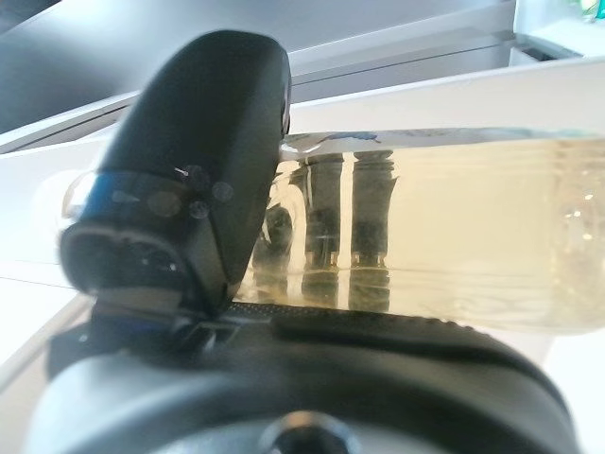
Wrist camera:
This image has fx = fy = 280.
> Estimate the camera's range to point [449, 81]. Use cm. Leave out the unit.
22.5
